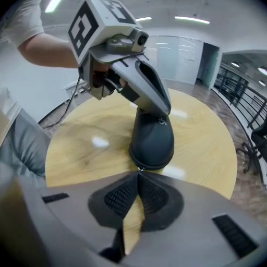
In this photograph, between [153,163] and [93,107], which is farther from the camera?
[93,107]

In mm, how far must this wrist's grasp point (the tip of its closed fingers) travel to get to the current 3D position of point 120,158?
43

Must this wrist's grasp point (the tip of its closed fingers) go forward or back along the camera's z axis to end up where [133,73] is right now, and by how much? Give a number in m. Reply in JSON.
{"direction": "back", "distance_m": 0.023}

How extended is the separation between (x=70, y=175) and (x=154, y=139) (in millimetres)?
172

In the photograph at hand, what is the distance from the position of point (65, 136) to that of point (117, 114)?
173 mm

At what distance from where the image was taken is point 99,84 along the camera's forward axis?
11.0cm

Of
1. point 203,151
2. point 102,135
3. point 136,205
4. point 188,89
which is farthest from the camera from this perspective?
point 188,89

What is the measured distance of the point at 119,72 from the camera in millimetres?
80

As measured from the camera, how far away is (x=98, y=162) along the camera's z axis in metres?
0.14

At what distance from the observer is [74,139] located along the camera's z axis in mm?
186

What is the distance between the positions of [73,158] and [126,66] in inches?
7.87

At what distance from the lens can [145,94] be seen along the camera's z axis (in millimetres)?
93

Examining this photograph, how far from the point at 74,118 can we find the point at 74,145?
0.454ft

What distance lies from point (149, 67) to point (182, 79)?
4854mm

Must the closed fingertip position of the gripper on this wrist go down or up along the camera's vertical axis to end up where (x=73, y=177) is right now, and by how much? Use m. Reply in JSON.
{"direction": "down", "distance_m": 0.033}

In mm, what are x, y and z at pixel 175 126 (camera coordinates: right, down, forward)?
(108, -18, 187)

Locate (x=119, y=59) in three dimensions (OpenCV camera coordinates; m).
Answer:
(-0.019, -0.094, 0.078)

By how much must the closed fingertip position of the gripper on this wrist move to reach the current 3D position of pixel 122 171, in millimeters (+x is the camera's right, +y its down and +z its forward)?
(-17, 14, 20)

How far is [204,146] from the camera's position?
13.9cm

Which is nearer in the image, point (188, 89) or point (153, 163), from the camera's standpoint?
point (153, 163)

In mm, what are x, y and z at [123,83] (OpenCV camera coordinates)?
(-14, -67, 95)

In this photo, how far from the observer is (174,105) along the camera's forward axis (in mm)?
256

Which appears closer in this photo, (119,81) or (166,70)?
(119,81)

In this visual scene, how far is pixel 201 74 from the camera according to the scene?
3.22 metres

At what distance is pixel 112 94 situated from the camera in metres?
0.37

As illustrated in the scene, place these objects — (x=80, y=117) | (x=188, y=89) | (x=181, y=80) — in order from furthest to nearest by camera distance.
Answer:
(x=181, y=80) > (x=188, y=89) > (x=80, y=117)

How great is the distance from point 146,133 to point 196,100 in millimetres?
344
